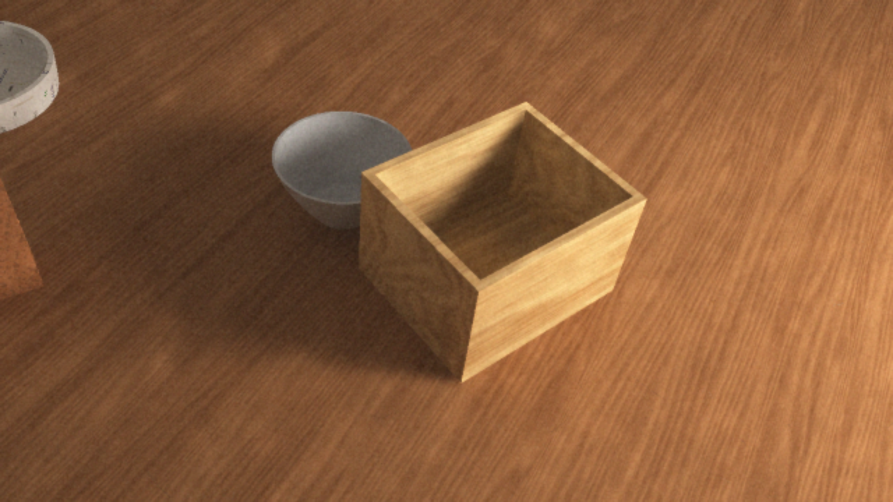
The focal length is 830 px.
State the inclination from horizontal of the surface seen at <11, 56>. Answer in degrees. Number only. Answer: 0
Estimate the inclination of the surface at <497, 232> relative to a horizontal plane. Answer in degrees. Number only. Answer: 0
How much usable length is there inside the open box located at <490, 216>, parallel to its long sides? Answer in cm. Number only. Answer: 10.8
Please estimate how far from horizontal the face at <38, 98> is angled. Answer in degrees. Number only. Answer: 86
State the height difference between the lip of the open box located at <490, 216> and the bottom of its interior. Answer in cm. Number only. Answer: 7.2
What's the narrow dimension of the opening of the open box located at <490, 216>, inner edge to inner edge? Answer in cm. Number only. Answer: 8.9
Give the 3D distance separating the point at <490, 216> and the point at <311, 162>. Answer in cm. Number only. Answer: 11.9
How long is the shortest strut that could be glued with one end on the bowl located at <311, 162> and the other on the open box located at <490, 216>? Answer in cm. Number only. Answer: 0.5
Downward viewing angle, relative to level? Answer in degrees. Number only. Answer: 47
